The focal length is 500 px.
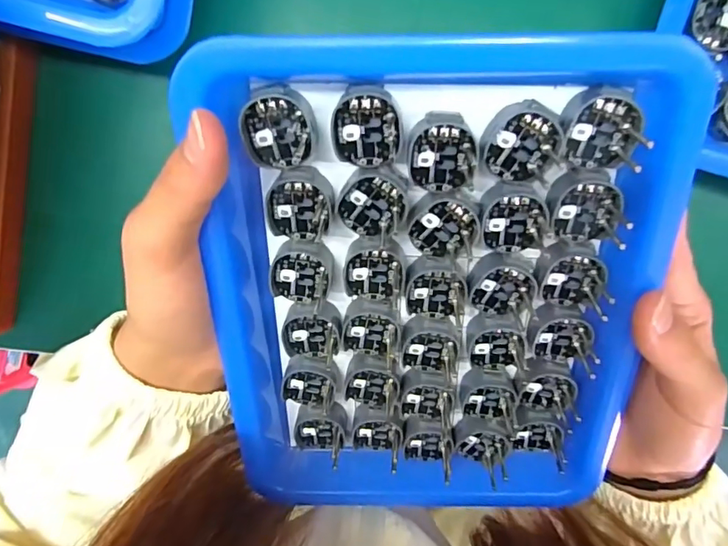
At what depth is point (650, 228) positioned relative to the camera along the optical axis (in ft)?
0.59

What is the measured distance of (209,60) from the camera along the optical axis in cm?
16.2

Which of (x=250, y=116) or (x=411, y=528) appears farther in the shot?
(x=411, y=528)

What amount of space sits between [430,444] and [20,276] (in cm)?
22.3

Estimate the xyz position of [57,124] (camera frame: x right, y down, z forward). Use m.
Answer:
(-0.151, -0.073, 0.255)

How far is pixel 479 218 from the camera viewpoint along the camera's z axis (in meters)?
0.19

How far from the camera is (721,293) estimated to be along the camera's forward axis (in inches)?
31.65

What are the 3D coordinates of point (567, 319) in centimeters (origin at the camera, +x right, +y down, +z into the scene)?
(8.8, 2.0, 21.5)

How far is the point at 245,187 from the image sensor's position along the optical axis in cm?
19.7

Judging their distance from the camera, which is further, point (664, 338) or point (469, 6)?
point (469, 6)

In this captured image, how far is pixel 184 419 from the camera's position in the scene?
0.774ft

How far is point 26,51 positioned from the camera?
228 millimetres

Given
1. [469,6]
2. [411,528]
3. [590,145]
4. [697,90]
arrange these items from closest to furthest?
1. [697,90]
2. [590,145]
3. [469,6]
4. [411,528]

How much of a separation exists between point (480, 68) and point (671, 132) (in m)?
0.07

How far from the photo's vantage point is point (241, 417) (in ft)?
0.77

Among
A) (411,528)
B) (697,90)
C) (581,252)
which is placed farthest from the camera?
(411,528)

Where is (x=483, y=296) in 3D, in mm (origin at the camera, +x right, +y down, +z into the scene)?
(51, 10, 212)

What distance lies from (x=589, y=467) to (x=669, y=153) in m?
0.15

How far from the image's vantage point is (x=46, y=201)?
26.1cm

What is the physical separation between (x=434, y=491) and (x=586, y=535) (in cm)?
8.0

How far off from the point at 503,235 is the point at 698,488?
158 millimetres

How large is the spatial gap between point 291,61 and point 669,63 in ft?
0.40
